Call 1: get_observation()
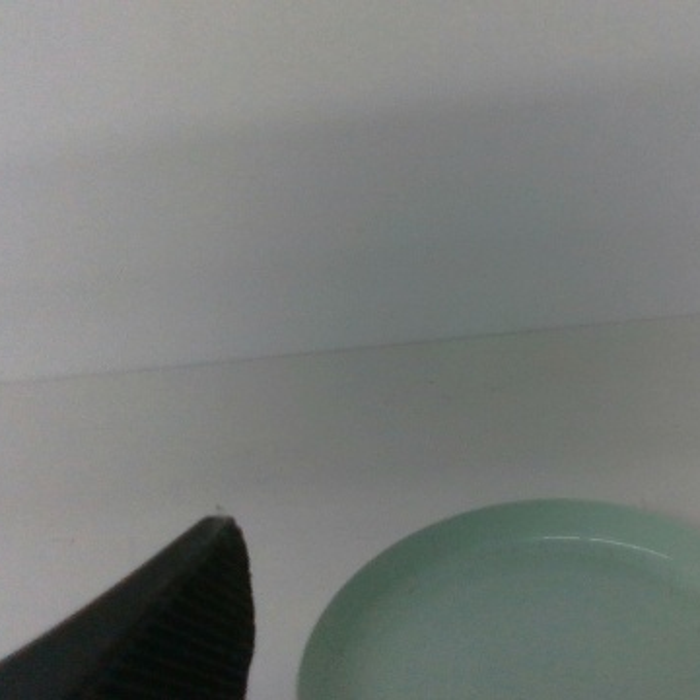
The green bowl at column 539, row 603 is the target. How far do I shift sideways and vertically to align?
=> Move 0.024 metres right and 0.160 metres down.
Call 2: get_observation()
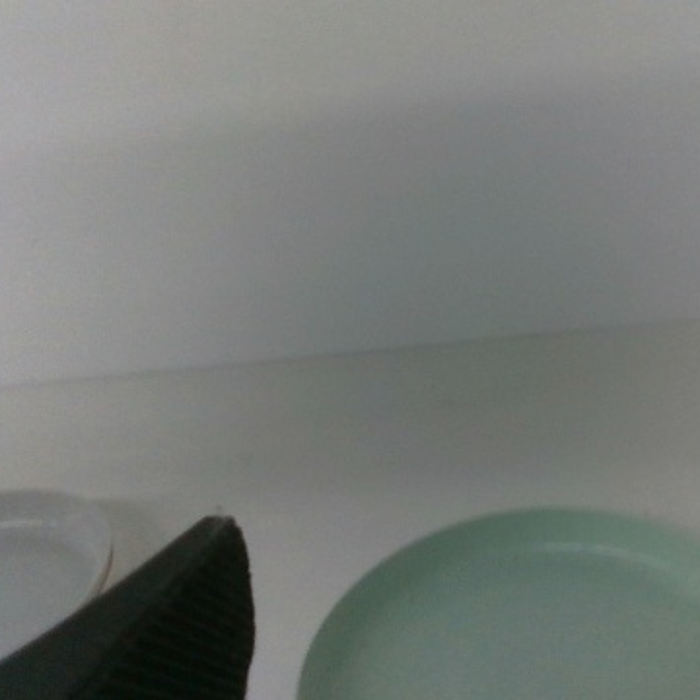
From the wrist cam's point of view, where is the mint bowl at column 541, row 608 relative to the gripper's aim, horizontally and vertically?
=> Shift 0.025 metres right and 0.163 metres down.
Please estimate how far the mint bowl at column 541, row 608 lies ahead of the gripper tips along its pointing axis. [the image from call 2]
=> Around 0.221 metres to go.
